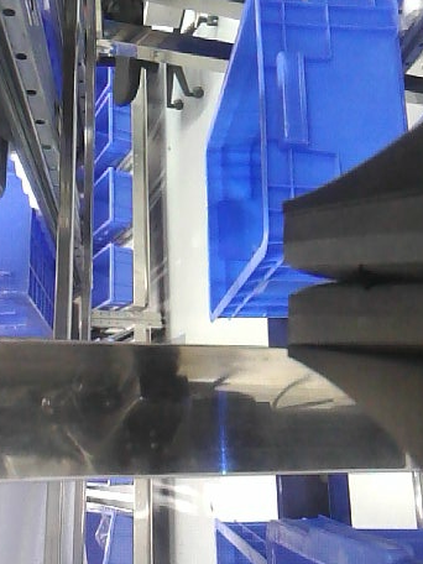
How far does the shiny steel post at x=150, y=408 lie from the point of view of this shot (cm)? 18.1 cm
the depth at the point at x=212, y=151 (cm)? 105.5 cm
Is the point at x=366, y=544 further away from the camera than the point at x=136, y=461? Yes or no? yes
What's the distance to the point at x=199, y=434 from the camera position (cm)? 18.5 cm
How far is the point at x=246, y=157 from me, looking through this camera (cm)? 106.5 cm
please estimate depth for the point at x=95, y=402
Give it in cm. 17.6 cm
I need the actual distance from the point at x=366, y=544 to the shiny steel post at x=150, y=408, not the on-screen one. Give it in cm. 22.8 cm
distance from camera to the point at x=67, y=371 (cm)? 17.6 cm
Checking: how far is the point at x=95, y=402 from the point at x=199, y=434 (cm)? 3.3 cm
